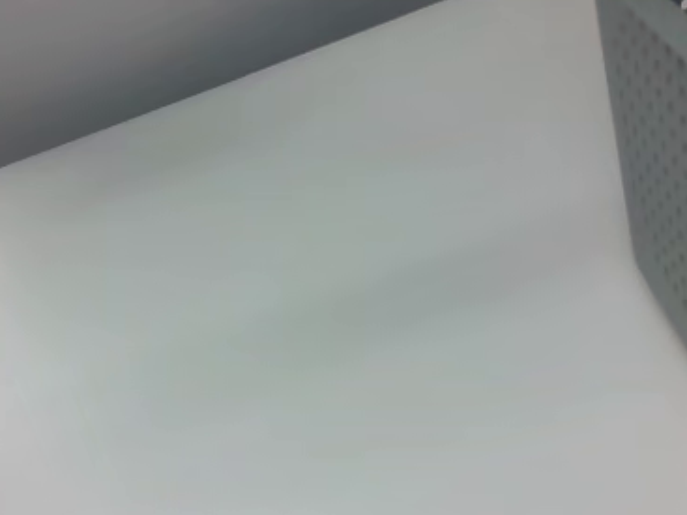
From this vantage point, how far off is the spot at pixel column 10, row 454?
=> Close to 0.520 m.
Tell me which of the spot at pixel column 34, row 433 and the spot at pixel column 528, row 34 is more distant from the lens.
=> The more distant is the spot at pixel column 528, row 34.
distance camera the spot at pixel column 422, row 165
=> 0.628 m.
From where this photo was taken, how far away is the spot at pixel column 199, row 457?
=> Looks like 0.485 m.
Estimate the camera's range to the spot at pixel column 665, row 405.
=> Roughly 0.443 m.
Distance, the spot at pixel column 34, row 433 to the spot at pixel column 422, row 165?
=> About 0.252 m, straight-line.
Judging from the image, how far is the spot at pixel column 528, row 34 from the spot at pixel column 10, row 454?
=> Straight line: 0.402 m.
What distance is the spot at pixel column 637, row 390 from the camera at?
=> Looks like 0.452 m.
